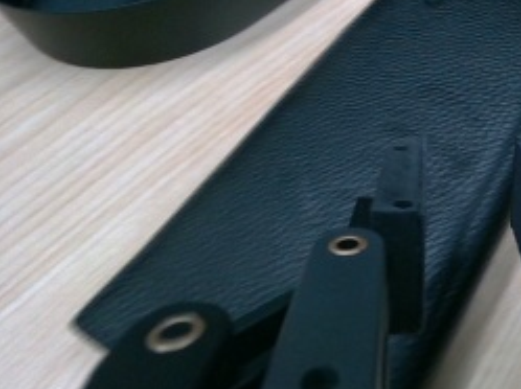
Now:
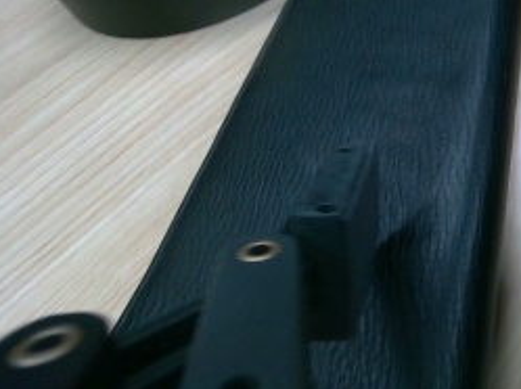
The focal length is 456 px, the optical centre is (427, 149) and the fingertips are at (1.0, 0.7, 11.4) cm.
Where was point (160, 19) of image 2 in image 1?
[124, 51]
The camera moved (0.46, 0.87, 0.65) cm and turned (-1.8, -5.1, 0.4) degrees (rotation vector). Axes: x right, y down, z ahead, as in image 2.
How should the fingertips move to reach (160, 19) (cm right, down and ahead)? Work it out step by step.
Match in image 1: (124, 51)
Lens distortion: small
With the camera's turn undone = (124, 51) rotated by (1.8, 5.1, -0.4) degrees = (177, 43)
Parallax in y = 43 - 19 = 24 px
Pixels from centre = 43 - 149 = -106 px
Depth = (focal length * move down - pixels from centre * move ahead) / parallax = (456 * 0.87 - (-106) * 0.65) / 24 = (396.72 - (-68.9)) / 24 = 465.62 / 24 = 19.4 cm
Right of the camera ≈ -11.5 cm
Down from the camera ≈ -5.6 cm
From the fingertips = (right, down, depth) - fingertips = (-11.5, -5.6, 19.4) - (1.0, 0.7, 11.4) = (-12.5, -6.3, 8.0) cm
Between the fingers? no
